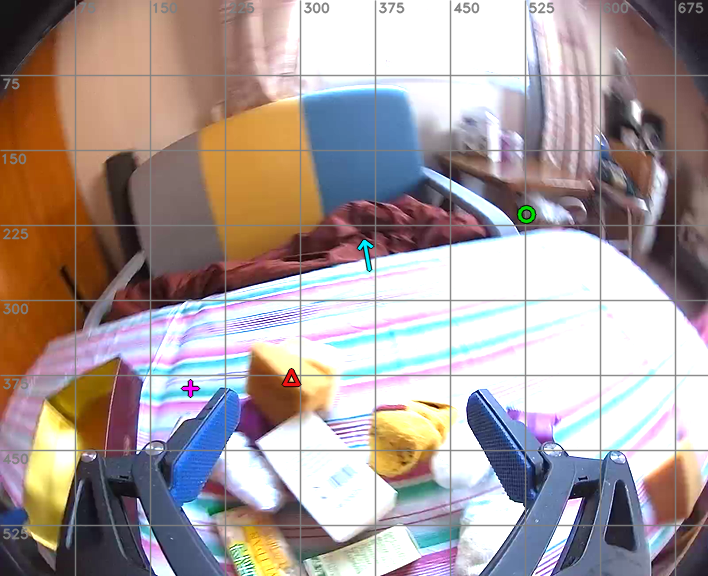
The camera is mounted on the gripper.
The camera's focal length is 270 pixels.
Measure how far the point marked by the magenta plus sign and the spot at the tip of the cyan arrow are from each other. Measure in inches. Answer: 16.9 inches
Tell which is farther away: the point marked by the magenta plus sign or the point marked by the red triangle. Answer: the point marked by the magenta plus sign
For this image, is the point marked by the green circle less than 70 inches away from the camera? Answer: yes
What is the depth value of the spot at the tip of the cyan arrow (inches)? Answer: 22.1 inches
